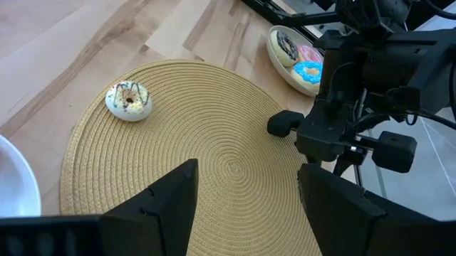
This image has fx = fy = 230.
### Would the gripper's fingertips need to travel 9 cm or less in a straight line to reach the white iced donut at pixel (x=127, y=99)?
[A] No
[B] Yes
[A]

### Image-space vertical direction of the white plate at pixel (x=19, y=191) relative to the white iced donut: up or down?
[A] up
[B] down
[B]

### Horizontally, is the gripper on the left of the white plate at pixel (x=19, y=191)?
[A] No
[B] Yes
[A]

